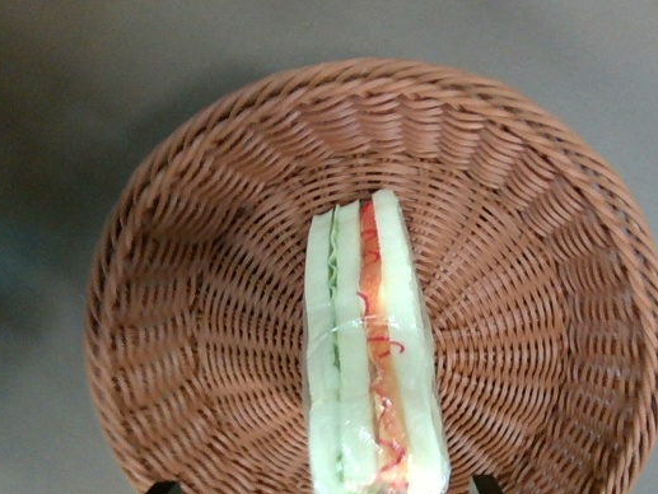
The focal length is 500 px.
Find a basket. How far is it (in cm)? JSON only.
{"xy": [218, 255], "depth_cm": 27.3}
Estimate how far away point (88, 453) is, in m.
0.32
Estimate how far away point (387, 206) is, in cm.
24.0
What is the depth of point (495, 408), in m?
0.29
